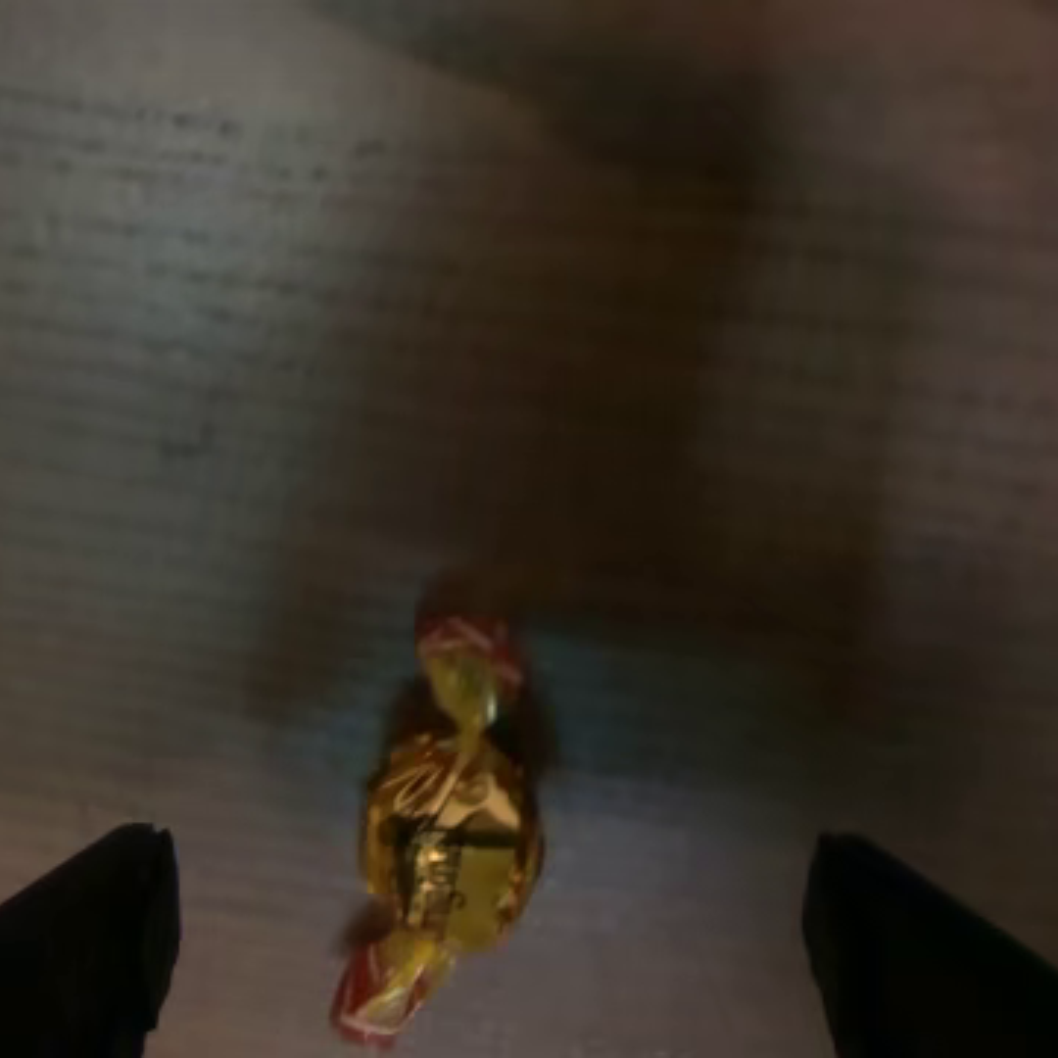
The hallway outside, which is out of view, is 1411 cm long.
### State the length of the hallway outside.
1411 cm

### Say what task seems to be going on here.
The gripper seems to be reaching to pick up a wrapped candy.

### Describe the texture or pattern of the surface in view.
It has fine, dark, roughly parallel lines like wood grain.

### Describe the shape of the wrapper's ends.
twisted and flared

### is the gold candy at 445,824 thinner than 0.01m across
No.

